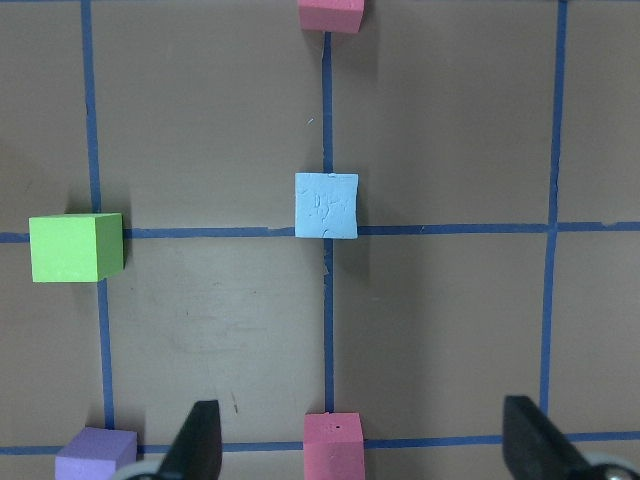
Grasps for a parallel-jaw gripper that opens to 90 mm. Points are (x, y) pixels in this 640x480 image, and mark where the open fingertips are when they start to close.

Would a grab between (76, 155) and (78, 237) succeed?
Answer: No

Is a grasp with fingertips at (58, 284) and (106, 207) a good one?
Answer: Yes

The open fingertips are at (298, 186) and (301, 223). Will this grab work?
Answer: No

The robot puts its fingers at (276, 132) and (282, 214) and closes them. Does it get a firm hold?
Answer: No

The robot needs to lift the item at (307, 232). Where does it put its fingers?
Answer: [[286, 204], [363, 205]]

